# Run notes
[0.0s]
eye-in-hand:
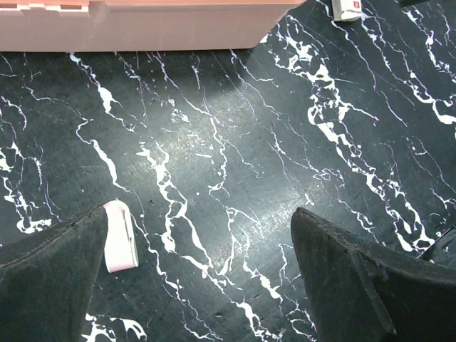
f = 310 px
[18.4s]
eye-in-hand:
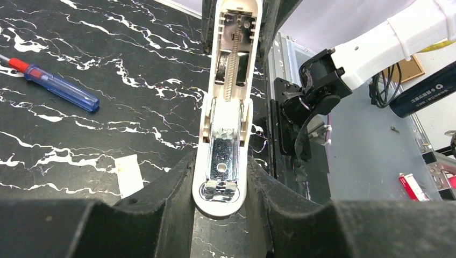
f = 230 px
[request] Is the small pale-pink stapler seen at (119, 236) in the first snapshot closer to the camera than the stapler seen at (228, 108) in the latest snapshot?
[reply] no
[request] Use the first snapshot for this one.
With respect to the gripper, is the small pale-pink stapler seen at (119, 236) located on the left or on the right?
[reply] left
